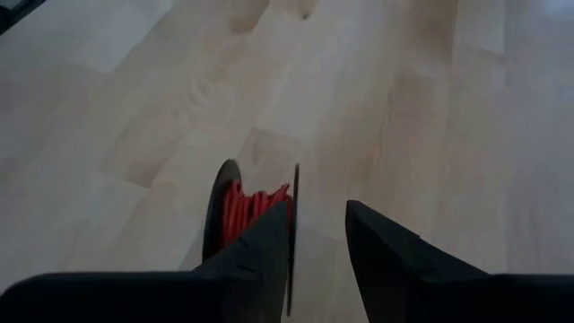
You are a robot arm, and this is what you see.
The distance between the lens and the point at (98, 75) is 9 in.
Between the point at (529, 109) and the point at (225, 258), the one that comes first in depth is the point at (225, 258).
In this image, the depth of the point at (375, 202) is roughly 7 in.
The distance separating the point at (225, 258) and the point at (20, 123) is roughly 9 in.
